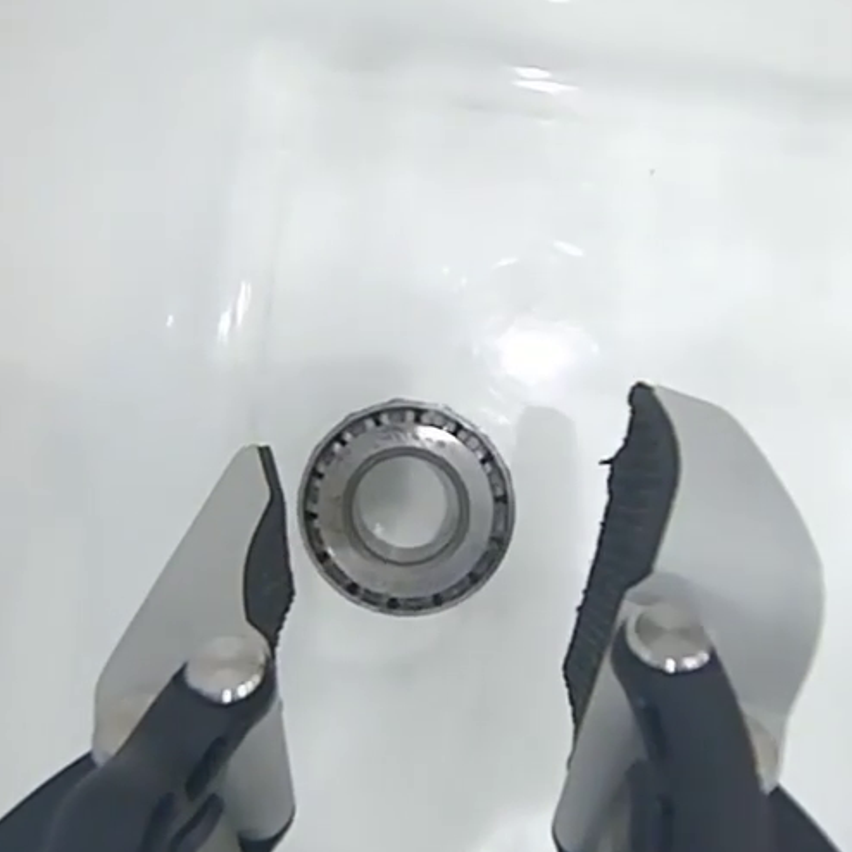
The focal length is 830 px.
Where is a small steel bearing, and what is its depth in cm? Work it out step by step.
Location: (409, 511)
Opposite edges: (319, 449), (493, 571)
Apparent span = sqrt((493 - 319)^2 + (571 - 449)^2) = 213 px
Actual span ≈ 3.7 cm
Distance from the camera = focal length * actual span / apparent span = 830 * 3.7 / 213 = 14.4 cm
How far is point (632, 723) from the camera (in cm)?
8.2
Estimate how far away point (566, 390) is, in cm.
15.9
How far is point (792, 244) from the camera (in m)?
0.16
